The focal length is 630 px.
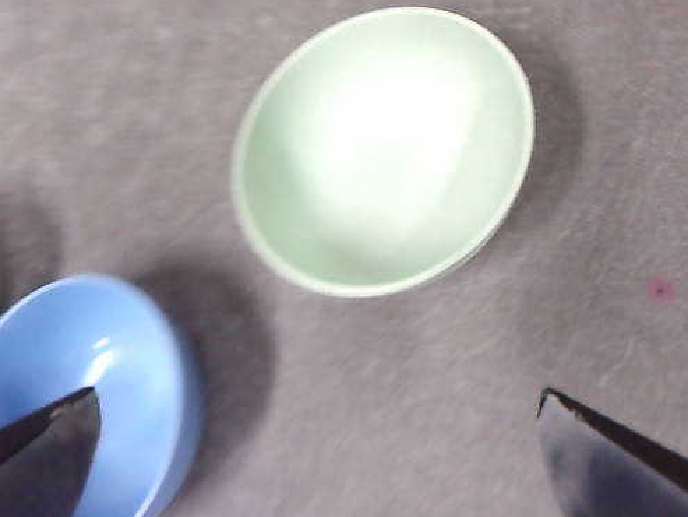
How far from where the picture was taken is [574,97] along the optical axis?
313 millimetres

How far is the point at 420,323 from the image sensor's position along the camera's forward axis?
0.306 meters

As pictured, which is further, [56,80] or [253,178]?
[56,80]

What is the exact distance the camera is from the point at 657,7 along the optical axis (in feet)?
1.021

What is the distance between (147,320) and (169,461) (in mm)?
79

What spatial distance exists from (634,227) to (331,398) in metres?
0.161

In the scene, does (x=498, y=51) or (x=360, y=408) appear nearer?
(x=498, y=51)

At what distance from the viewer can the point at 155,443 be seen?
0.332 metres

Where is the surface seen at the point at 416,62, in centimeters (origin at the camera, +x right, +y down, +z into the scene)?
(3.5, -9.5, 31.1)

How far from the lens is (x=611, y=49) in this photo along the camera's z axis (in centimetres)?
31.3

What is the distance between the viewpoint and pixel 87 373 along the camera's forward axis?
35.6 cm

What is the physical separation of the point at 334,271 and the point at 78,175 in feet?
0.702

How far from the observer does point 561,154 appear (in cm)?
30.7

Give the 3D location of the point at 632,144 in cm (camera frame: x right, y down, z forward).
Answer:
(13.2, -5.2, 29.7)

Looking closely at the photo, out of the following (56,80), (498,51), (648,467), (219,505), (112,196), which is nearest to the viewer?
(648,467)

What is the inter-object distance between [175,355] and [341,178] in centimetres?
12.7

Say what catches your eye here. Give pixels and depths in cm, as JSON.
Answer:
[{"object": "pale green bowl", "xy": [384, 148], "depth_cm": 33.6}, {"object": "table", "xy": [423, 425], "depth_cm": 29.1}, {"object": "blue bowl", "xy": [131, 431], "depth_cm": 34.0}, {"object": "counter", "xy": [451, 411], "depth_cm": 28.9}]

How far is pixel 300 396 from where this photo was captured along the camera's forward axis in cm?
31.7
